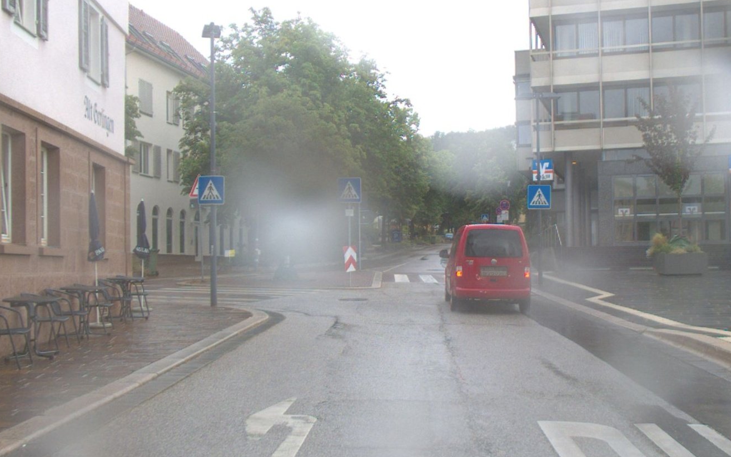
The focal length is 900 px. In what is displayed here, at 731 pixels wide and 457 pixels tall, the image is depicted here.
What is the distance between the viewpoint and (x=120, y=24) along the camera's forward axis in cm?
1779

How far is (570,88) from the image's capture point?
157 feet

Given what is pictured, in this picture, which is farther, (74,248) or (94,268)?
(94,268)

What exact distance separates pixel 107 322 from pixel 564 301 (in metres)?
11.3

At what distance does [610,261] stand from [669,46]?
811 inches

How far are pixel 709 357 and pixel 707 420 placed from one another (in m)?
4.71

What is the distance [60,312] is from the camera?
1309 centimetres

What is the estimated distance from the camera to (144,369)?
10.4 m

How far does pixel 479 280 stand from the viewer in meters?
18.5

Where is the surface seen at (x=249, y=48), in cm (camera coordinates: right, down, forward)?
(-572, -850, 4472)

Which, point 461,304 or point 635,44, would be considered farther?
point 635,44

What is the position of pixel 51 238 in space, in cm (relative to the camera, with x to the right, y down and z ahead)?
(-482, 15, 1402)

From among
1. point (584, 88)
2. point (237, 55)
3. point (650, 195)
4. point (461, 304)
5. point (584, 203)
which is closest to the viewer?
point (461, 304)

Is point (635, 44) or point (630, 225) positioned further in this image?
point (635, 44)

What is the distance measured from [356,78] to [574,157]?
1406 centimetres

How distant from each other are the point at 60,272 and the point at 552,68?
3675cm

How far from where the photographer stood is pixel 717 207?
40.1m

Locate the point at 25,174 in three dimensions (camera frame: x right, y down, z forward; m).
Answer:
(-4.67, -0.70, 12.58)

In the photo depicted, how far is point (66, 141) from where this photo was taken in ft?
46.8

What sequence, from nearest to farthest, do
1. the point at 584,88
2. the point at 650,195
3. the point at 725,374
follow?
the point at 725,374, the point at 650,195, the point at 584,88

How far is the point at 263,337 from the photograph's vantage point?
553 inches

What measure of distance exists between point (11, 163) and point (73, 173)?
211 centimetres

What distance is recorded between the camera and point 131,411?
8.09m
